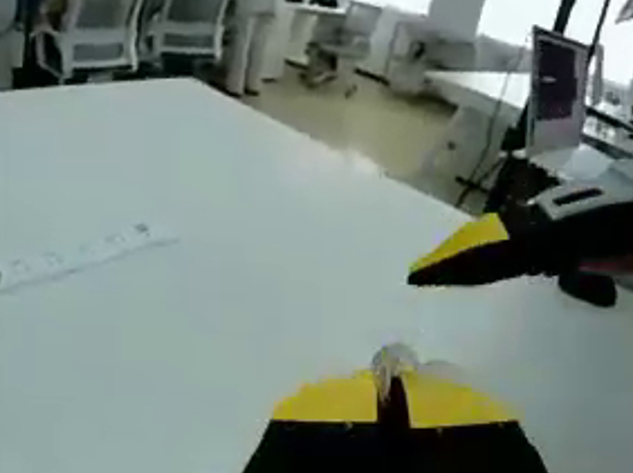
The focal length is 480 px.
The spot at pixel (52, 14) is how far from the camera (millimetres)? 2236
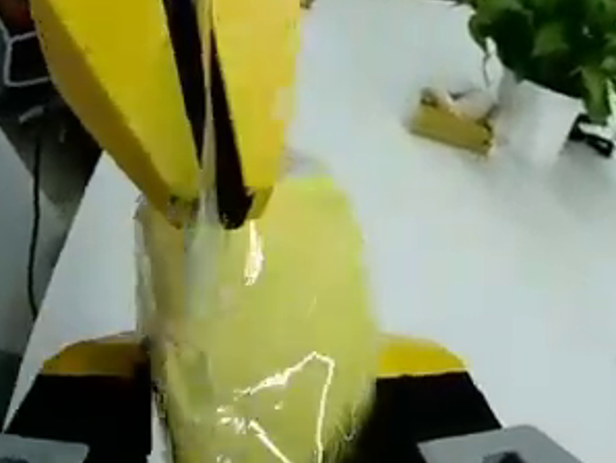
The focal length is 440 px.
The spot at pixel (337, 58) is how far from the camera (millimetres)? 893
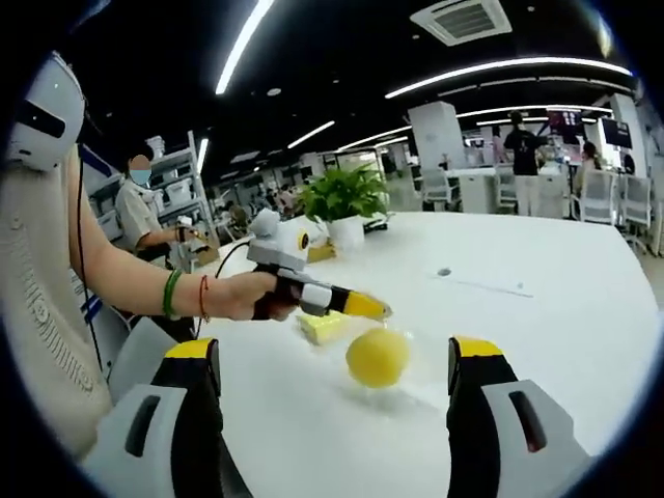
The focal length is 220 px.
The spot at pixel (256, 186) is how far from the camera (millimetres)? 5313
